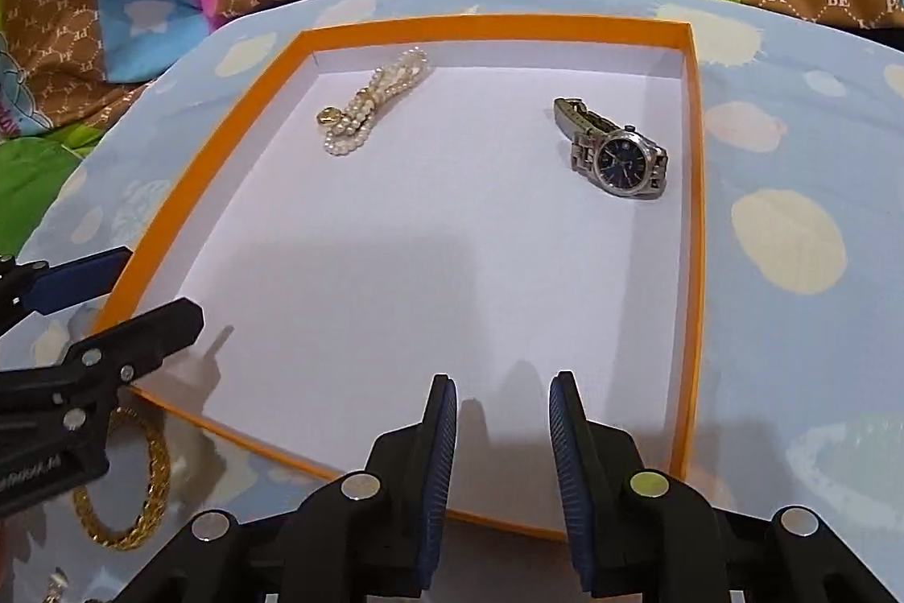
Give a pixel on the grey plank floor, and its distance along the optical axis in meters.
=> No grey plank floor in view
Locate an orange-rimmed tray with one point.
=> <697, 244>
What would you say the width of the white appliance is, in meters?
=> No white appliance visible
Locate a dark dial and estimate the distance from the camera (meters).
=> <617, 151>, 0.174m
